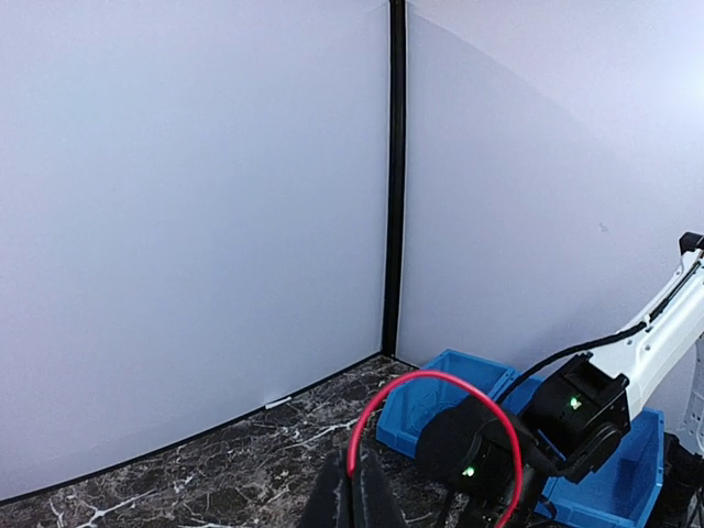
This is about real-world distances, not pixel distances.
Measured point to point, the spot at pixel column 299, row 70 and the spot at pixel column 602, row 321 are 786 millimetres apart.
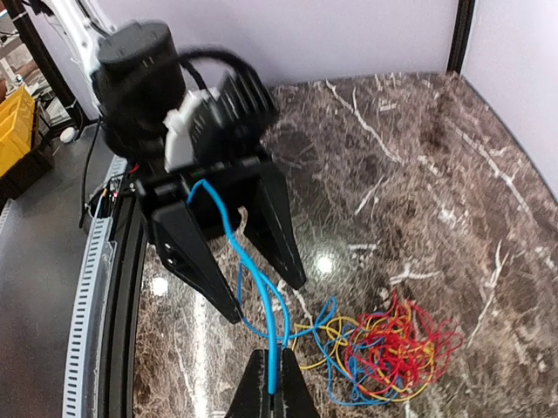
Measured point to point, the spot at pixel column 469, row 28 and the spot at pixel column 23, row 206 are 1169 millimetres apart.
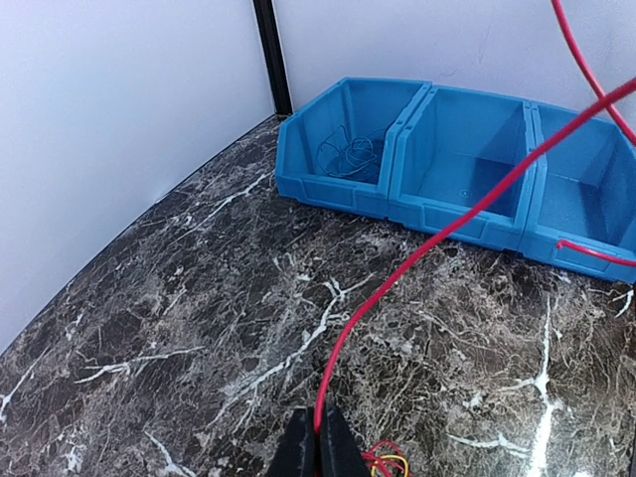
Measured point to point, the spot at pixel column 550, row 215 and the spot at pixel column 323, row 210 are 311 millimetres apart.
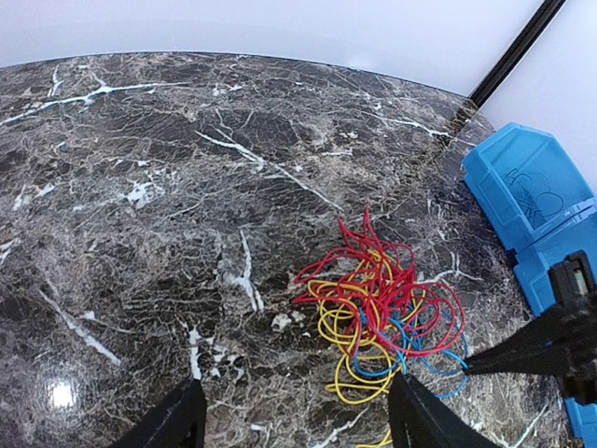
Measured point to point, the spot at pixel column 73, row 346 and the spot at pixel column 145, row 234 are 105 millimetres apart.
